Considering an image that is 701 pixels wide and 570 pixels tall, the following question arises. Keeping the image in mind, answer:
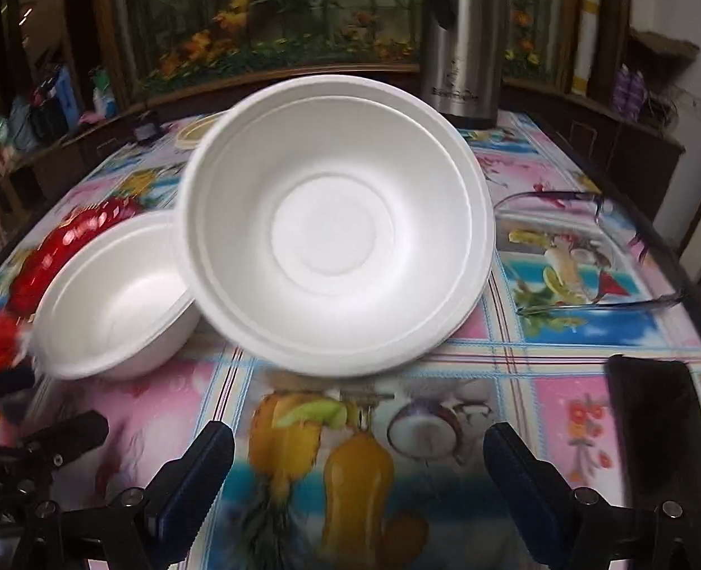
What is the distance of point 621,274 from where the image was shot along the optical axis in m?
0.220

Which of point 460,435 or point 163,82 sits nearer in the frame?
point 460,435

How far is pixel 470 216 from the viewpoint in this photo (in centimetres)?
18.3

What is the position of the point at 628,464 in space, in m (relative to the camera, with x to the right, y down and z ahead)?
(0.142, 0.085, 0.113)

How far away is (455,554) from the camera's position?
3.97 inches

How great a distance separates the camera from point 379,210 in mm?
205

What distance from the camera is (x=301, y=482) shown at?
12.8 centimetres

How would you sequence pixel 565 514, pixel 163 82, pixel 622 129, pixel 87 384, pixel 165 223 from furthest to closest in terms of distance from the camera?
pixel 163 82 > pixel 622 129 > pixel 165 223 > pixel 87 384 > pixel 565 514

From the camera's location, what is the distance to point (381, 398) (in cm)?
15.9

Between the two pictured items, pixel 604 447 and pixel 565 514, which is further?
pixel 604 447

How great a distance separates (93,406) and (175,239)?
0.116m

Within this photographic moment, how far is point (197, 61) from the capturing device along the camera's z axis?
1095 millimetres

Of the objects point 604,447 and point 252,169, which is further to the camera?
point 252,169

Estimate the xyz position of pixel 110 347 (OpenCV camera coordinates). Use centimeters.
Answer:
(-15.7, 3.5, 18.3)

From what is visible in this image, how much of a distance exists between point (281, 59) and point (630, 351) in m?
1.421

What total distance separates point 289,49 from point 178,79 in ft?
1.579

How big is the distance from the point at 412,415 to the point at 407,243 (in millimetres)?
98

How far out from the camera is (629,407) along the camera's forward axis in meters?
0.134

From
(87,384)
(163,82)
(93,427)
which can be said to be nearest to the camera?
(93,427)

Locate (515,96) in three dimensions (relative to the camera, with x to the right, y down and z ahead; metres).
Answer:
(0.608, -0.736, 1.064)

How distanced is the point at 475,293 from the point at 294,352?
9.2 cm

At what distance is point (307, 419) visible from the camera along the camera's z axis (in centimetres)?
15.2

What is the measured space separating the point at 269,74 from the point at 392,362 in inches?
53.72
